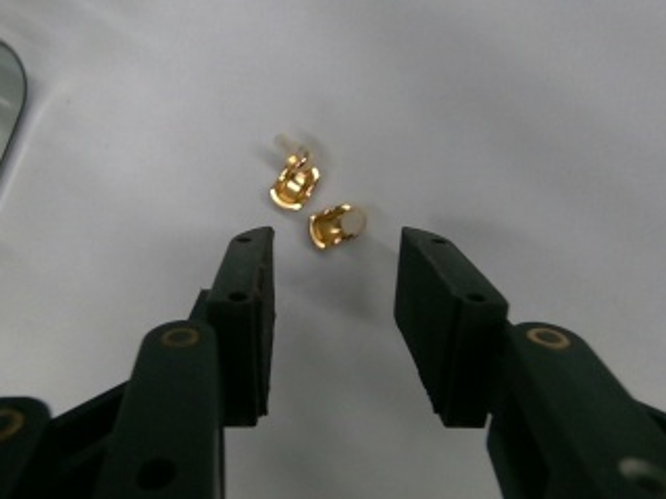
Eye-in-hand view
Point [229, 21] has a depth from the camera of 111 millimeters.
Point [519, 475] appears at a camera distance of 66 millimeters.
In this image, the depth of point [463, 146] is roughly 118 millimeters.
Point [363, 377] appears at a camera distance of 129 millimeters.
